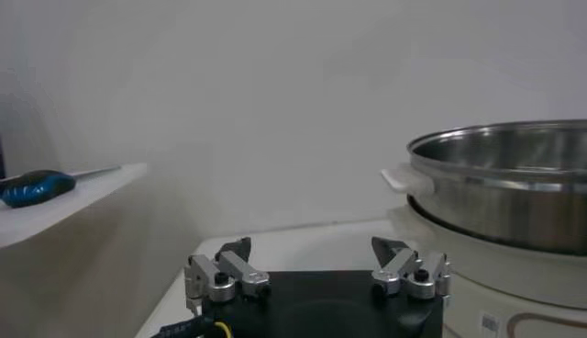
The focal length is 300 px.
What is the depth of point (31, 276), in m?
0.767
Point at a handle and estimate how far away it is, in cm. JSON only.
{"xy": [408, 182], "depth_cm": 34.6}
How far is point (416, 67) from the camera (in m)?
0.626
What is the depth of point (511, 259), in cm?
27.4
